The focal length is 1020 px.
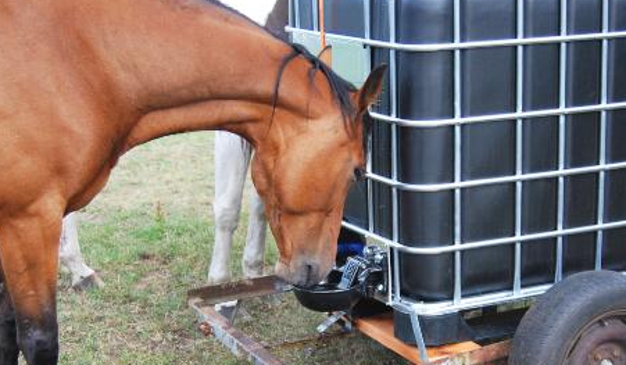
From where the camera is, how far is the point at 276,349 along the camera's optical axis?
407 cm

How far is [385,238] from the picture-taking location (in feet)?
11.7

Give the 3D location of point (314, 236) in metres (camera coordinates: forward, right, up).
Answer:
(3.34, 0.00, -0.18)

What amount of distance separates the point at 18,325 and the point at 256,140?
97 cm

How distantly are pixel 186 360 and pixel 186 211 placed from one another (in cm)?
237

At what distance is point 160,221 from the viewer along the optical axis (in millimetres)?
6361

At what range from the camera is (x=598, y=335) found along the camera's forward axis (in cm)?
345

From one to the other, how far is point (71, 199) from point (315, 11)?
119cm

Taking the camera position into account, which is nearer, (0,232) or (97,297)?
(0,232)

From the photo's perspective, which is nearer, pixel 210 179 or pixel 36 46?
pixel 36 46

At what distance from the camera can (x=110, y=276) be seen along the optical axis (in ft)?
18.4

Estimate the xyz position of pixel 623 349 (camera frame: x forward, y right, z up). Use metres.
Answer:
(3.55, 1.10, -0.59)

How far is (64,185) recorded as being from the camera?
318 centimetres

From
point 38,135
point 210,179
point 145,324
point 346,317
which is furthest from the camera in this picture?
point 210,179

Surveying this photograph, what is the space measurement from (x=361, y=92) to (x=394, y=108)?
0.24 m

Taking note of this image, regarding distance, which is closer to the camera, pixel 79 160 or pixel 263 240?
pixel 79 160

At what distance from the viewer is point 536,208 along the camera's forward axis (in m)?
3.51

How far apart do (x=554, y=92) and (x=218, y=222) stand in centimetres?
204

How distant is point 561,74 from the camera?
3409 millimetres

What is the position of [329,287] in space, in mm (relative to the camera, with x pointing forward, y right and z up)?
(3705, 61, -385)

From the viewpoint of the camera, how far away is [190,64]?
322 centimetres

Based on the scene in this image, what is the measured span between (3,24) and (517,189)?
1724 millimetres

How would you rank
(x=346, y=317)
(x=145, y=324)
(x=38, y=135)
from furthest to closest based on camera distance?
(x=145, y=324) → (x=346, y=317) → (x=38, y=135)
